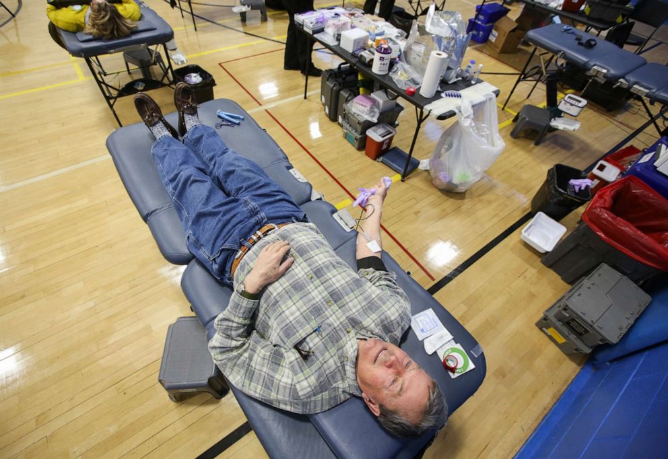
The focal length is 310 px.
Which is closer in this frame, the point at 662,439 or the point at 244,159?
the point at 662,439

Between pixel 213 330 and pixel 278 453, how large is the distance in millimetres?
570

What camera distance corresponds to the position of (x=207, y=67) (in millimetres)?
3797

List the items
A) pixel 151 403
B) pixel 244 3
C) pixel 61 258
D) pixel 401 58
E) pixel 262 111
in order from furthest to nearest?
pixel 244 3, pixel 262 111, pixel 401 58, pixel 61 258, pixel 151 403

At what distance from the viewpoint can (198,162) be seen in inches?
72.1

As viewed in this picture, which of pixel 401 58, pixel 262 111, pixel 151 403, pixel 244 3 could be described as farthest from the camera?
pixel 244 3

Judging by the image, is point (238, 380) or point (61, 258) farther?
point (61, 258)

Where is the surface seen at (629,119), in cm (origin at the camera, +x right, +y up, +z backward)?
(376, 140, -390)

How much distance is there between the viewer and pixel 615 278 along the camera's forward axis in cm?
191

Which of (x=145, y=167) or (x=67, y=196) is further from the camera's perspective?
(x=67, y=196)

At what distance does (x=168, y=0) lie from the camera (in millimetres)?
4859

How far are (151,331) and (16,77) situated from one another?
12.0 ft

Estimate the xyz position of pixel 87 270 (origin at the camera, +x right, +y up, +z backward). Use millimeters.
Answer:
(-1635, -275, -2033)

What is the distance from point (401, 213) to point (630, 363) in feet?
5.42

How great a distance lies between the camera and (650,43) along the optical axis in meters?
5.68

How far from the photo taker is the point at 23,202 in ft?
7.68

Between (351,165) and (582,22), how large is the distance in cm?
339

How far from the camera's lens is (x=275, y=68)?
3908 mm

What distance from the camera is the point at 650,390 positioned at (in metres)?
1.43

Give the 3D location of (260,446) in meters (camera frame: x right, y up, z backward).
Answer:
(-0.37, -1.09, -1.54)

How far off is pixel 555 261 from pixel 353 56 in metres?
2.31

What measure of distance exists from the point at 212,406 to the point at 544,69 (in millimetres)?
4511

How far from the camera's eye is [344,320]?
133 cm
